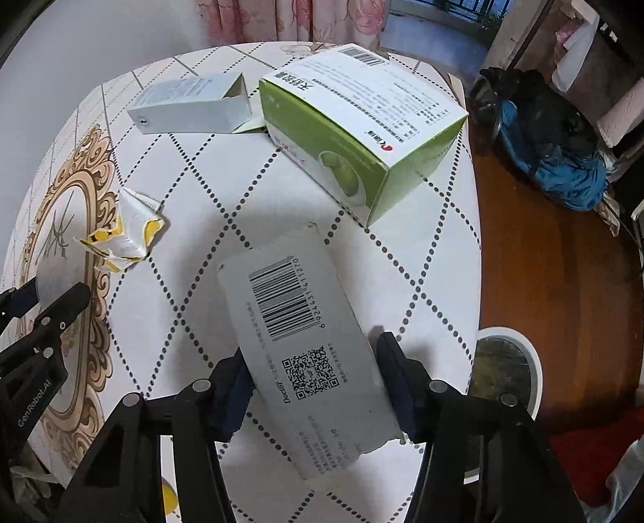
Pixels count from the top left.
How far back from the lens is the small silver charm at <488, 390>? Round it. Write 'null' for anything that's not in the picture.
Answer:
null
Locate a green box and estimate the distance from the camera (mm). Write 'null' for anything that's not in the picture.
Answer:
<362, 133>, 89 millimetres
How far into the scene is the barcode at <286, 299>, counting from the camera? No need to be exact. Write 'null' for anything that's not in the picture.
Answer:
94 millimetres.
